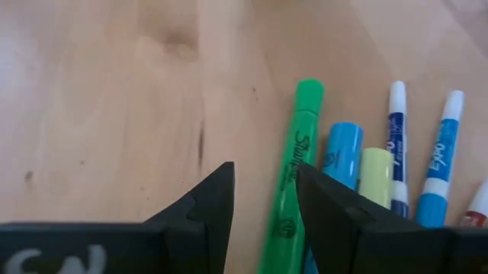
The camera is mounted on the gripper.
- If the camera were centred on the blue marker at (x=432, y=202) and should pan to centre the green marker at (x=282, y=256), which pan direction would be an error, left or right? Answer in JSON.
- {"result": "right"}
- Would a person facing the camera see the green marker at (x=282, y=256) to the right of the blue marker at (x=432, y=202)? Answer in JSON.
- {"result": "yes"}
